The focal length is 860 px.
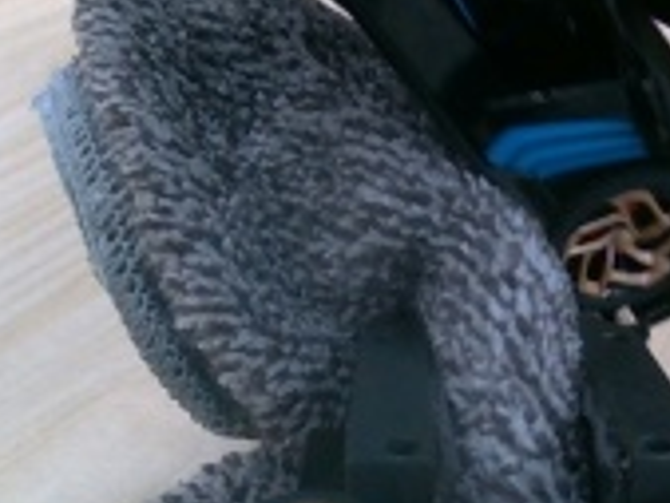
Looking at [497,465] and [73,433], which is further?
[73,433]

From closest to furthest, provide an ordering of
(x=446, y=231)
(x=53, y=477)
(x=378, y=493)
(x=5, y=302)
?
(x=378, y=493), (x=446, y=231), (x=53, y=477), (x=5, y=302)

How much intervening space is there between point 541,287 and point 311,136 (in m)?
0.033

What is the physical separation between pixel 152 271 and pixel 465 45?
0.044 metres

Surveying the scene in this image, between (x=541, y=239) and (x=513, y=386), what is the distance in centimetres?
1.7

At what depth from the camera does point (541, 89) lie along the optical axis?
0.303 feet

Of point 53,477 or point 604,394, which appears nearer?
point 604,394

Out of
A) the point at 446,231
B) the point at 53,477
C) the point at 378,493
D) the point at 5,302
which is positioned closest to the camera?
the point at 378,493

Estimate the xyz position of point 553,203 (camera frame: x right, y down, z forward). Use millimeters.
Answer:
(26, -6, 100)

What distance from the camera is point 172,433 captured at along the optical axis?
0.206 meters

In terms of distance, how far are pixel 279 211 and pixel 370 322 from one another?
17mm

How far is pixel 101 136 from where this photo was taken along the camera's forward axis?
0.108 m

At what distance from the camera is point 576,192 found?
0.099 metres

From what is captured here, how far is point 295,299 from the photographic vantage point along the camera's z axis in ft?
0.336

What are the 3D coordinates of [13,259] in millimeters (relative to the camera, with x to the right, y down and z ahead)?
(-84, 3, 237)

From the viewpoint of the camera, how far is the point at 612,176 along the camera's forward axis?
97 millimetres

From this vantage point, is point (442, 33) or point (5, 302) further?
point (5, 302)

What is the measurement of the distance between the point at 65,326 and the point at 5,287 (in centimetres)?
2.0

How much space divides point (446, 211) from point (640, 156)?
0.075 feet

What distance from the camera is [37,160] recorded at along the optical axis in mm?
265

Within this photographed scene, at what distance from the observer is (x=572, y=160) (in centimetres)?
9.6

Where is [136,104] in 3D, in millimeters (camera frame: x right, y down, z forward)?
(-23, -17, 104)

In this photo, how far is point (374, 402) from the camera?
3.26 inches
